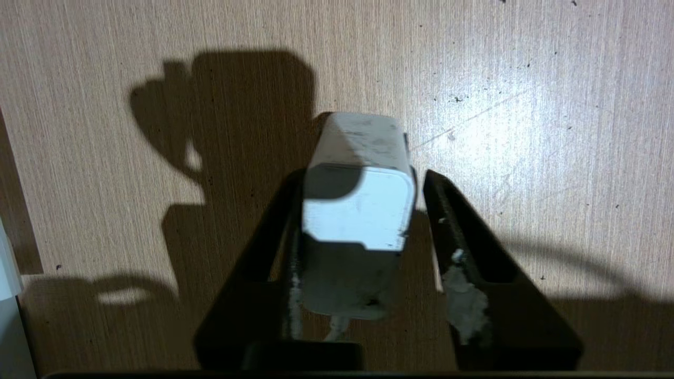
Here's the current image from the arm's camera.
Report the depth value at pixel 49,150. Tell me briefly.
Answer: Pixel 49,150 appears at a camera distance of 15.6 centimeters.
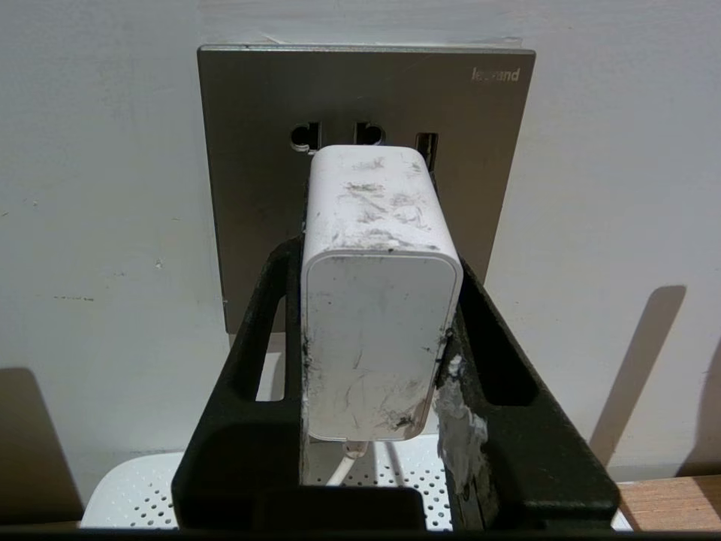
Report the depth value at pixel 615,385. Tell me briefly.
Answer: Pixel 615,385 appears at a camera distance of 21.2 centimeters.
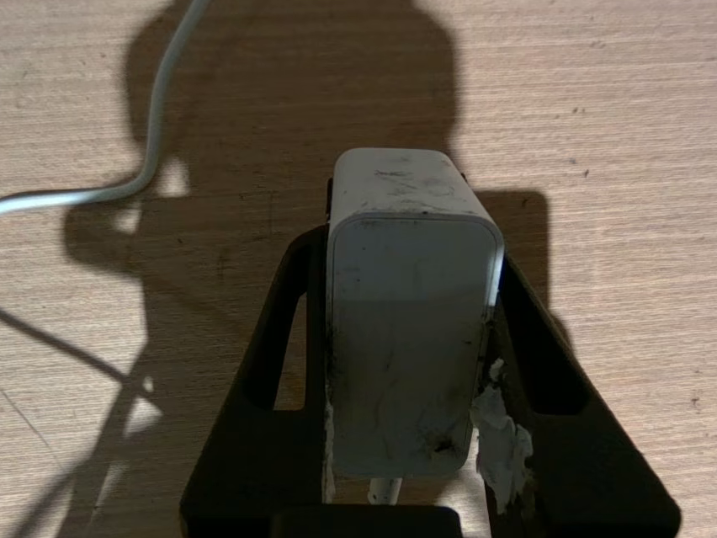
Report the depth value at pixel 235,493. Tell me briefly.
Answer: Pixel 235,493 appears at a camera distance of 6.8 centimeters.
